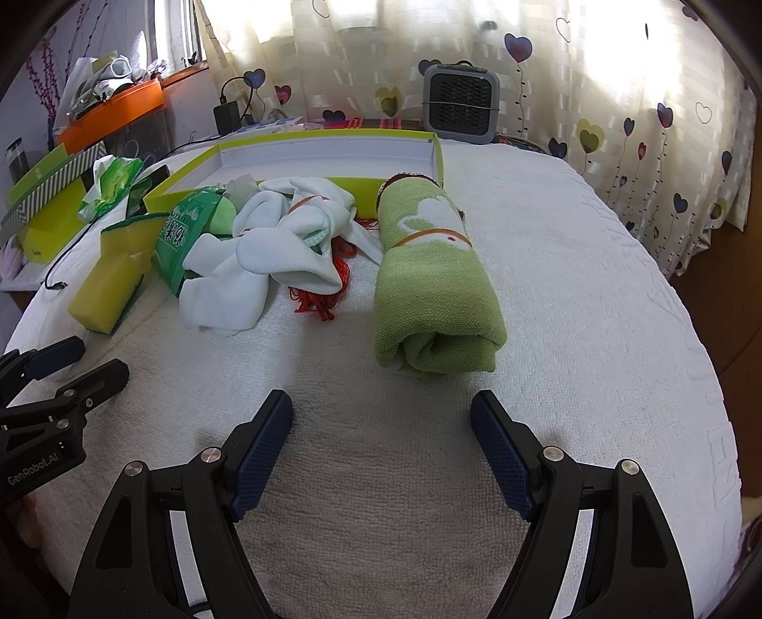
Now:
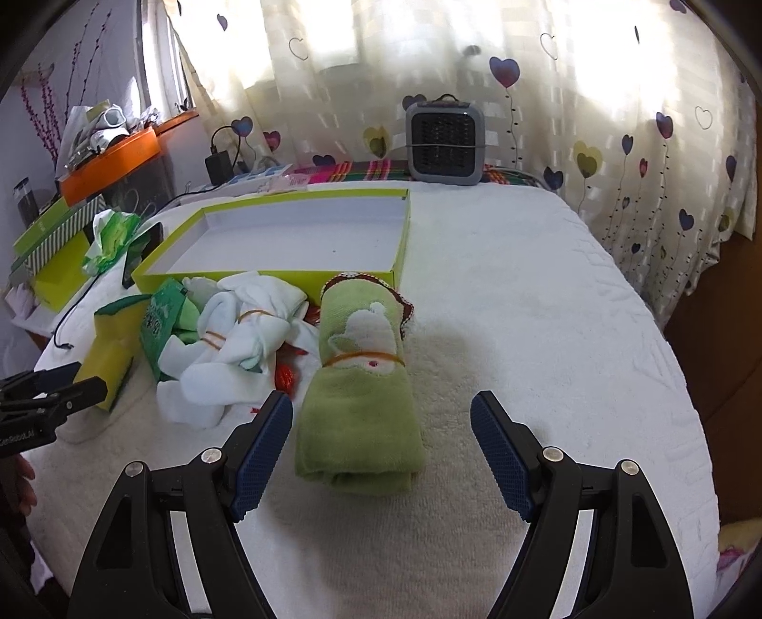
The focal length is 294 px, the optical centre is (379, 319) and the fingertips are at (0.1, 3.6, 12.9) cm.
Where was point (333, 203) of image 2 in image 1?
[357, 141]
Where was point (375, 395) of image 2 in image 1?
[460, 263]
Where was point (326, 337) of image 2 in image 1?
[395, 221]
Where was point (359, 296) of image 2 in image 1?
[425, 189]
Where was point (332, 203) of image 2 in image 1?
[355, 142]
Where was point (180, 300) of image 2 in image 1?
[214, 200]
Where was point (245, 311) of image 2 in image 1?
[299, 199]
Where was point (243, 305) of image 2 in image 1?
[295, 197]
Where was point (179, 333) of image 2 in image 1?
[210, 233]
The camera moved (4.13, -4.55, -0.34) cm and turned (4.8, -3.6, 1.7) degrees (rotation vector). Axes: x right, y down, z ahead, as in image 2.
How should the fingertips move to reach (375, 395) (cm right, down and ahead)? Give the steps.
In image 1: (460, 263)
Lens distortion: small
Without the rotation = (460, 263) rotated by (-4.8, 3.6, -1.7) degrees = (478, 285)
Shift in y = 285 - 395 = -110 px
Pixels from centre = 285 - 319 = -34 px
Depth = (focal length * move down - pixels from centre * move ahead) / shift = (294 * (-4.55) - (-34) * (-0.34)) / (-110) = (-1337.7 - 11.56) / (-110) = -1349.26 / (-110) = 12.3 cm
Right of the camera = (x - centre x) * depth / focal length = (375 - 379) * 12.3 / 294 = -0.2 cm
Down from the camera = (y - centre y) * depth / focal length = (395 - 319) * 12.3 / 294 = 3.2 cm
Offset = (right, down, depth) - fingertips = (-0.2, 3.2, 12.3) - (0.1, 3.6, 12.9) = (-0.3, -0.4, -0.6) cm
Between the fingers? yes
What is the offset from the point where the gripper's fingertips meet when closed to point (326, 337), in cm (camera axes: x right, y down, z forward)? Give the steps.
In image 1: (395, 221)
Lens distortion: small
Without the rotation = (395, 221) rotated by (-4.8, 3.6, -1.7) degrees = (411, 247)
Shift in y = 247 - 337 = -90 px
Pixels from centre = 247 - 319 = -72 px
Depth = (focal length * move down - pixels from centre * move ahead) / shift = (294 * (-4.55) - (-72) * (-0.34)) / (-90) = (-1337.7 - 24.48) / (-90) = -1362.18 / (-90) = 15.1 cm
Right of the camera = (x - centre x) * depth / focal length = (326 - 379) * 15.1 / 294 = -2.7 cm
Down from the camera = (y - centre y) * depth / focal length = (337 - 319) * 15.1 / 294 = 0.9 cm
Offset = (right, down, depth) - fingertips = (-2.7, 0.9, 15.1) - (0.1, 3.6, 12.9) = (-2.8, -2.7, 2.2) cm
Between the fingers? no
